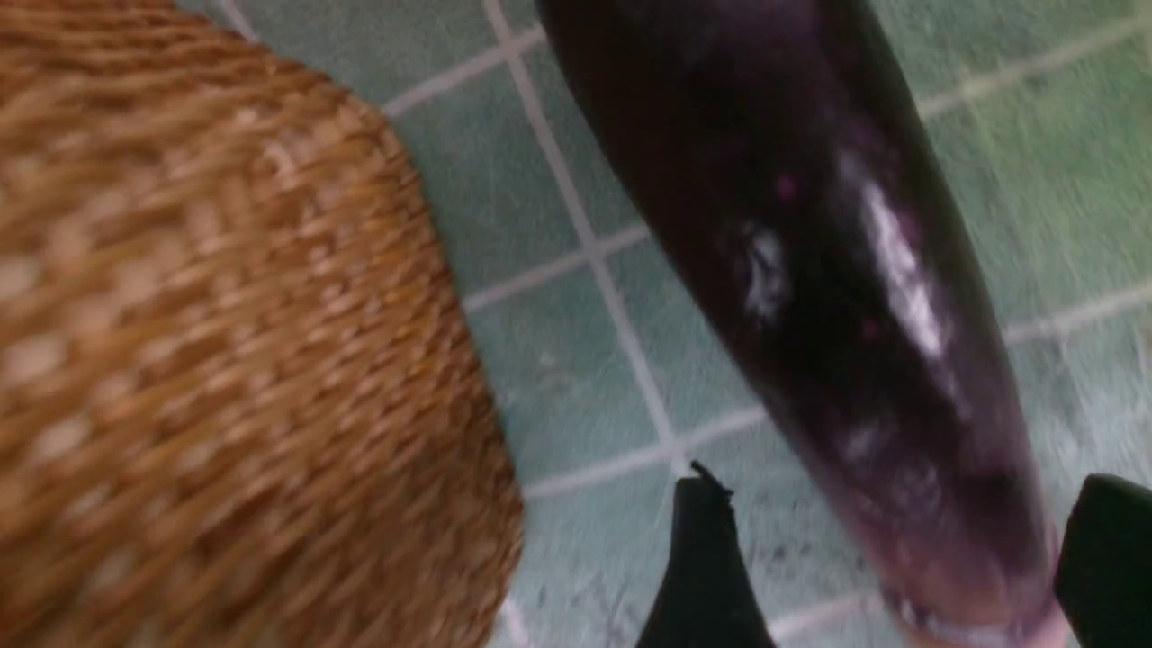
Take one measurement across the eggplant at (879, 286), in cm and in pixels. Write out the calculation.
Real size ≈ 3.6 cm
Edge pixels: (731, 356), (969, 245)
Size in the image = √((969 - 731)² + (356 - 245)²) = 263 px
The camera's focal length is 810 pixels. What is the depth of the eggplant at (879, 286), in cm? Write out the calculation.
Distance from the camera = focal length × real size / size in the image = 810 × 3.6 / 263 = 11.1 cm
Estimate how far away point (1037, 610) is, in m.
0.12
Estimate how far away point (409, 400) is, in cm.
13.2
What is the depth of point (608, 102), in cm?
11.1
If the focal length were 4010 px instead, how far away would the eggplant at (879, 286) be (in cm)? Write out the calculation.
Distance from the camera = focal length × real size / size in the image = 4010 × 3.6 / 263 = 54.9 cm
